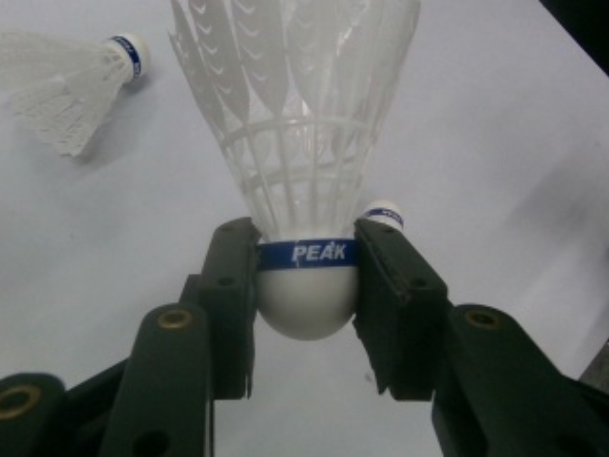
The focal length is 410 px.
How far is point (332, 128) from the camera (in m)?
0.08
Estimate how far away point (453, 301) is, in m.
0.27
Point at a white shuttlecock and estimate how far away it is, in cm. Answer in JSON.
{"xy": [61, 79], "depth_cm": 23.2}
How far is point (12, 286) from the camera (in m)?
0.20
